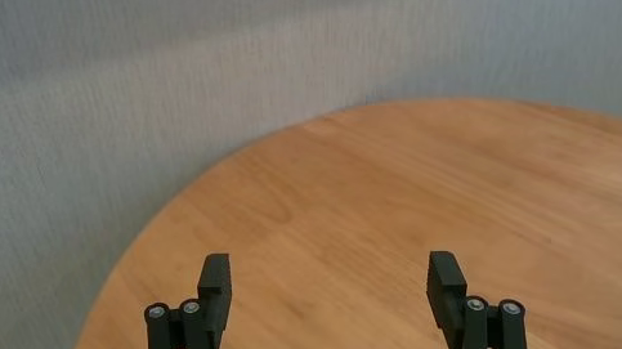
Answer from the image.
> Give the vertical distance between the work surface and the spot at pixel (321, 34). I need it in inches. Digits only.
3.7
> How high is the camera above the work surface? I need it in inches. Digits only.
11.2
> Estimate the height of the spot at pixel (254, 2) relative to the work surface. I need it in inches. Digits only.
5.6
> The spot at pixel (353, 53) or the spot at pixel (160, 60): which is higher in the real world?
spot at pixel (160, 60)
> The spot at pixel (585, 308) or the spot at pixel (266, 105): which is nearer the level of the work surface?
spot at pixel (585, 308)
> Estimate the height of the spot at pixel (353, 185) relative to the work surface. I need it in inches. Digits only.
0.0
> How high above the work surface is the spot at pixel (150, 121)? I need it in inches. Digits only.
2.1
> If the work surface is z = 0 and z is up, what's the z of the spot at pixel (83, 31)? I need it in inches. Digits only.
5.9
